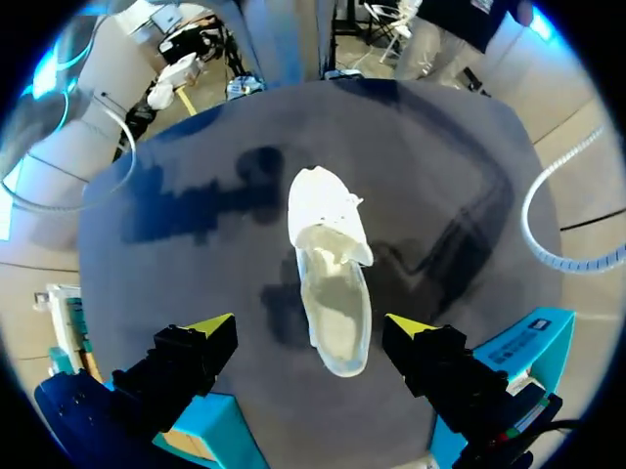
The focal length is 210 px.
**Question:** At what distance from the camera does the shoe near (x=333, y=283) appear?
**Answer:** 8.5 inches.

**Question:** At what distance from the camera does the point at (x=199, y=82) appear?
**Answer:** 55.7 inches.

**Question:** At what distance from the camera does the point at (x=214, y=396) appear?
**Answer:** 11.5 inches.

**Question:** At what distance from the camera does the point at (x=206, y=283) appear?
**Answer:** 13.2 inches.

**Question:** At what distance from the camera does the point at (x=297, y=391) appear?
**Answer:** 11.7 inches.

**Question:** At what distance from the camera does the point at (x=247, y=332) appear?
**Answer:** 12.5 inches.

**Question:** The point at (x=163, y=91) — depth?
**Answer:** I'd say 49.1 inches.

